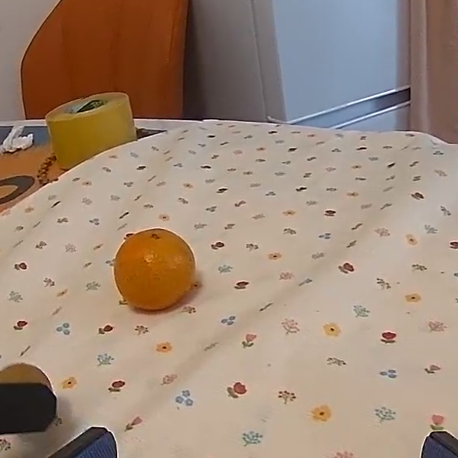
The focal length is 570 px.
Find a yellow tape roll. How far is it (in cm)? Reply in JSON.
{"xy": [94, 125], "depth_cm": 46.3}
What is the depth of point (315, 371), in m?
0.236
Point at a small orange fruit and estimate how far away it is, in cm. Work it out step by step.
Location: (154, 263)
Edge pixels: (154, 228), (154, 310)
Size in pixels = 310 - 228 = 82 px
Actual size ~ 4.1 cm
Distance from the camera = focal length * actual size / size in pixels = 570 * 4.1 / 82 = 28.5 cm
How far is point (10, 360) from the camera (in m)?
0.263
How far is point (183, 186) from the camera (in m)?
0.397
